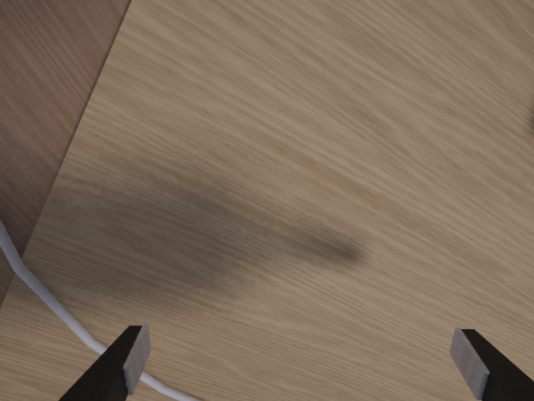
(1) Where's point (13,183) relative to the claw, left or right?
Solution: left
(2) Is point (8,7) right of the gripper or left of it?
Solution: left
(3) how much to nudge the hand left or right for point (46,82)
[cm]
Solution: 9.0 cm to the left
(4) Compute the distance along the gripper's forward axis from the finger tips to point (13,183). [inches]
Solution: 1.3 in
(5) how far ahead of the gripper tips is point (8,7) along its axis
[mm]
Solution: 32 mm
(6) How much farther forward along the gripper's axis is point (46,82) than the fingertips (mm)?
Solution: 34 mm
